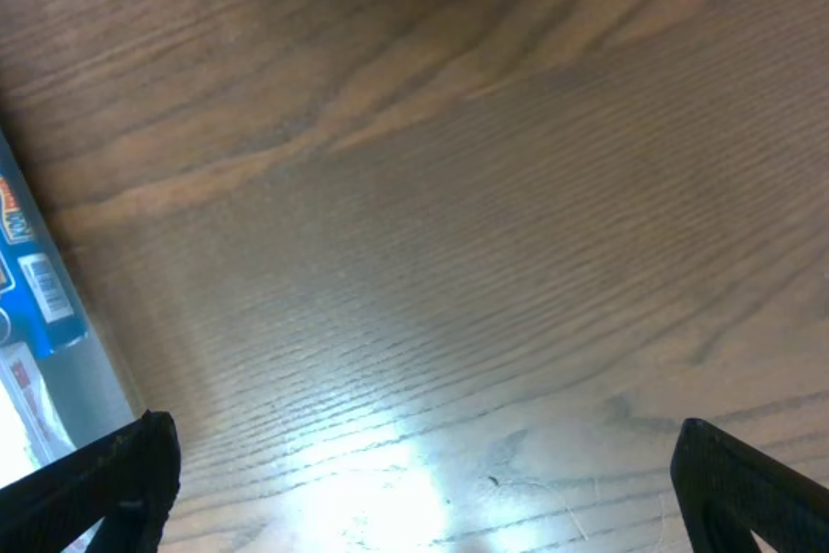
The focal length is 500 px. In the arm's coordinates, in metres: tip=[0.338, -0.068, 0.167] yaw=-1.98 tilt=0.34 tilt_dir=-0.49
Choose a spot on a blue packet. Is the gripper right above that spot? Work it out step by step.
Blue packet: pixel (8, 305)
Going straight down, the gripper lands at: (416, 305)
Error right in the picture ≈ -0.196 m
Error up in the picture ≈ 0.004 m
Picture right, in the arm's axes = (cos(yaw), sin(yaw)) = (cos(-1.98), sin(-1.98)) = (-0.398, -0.917)
Picture up, in the arm's axes = (-sin(yaw), cos(yaw)) = (0.917, -0.398)
Move = error right · picture right + error up · picture up = -0.196 · (-0.398, -0.917) + 0.004 · (0.917, -0.398) = (0.082, 0.178) m
Goal = tip + move = (0.338, -0.068) + (0.082, 0.178) = (0.420, 0.110) m
Length of the move = √(0.082² + 0.178²) = 0.196 m
Lined up (within 0.02 m)? 0.196 ≥ 0.02, so no
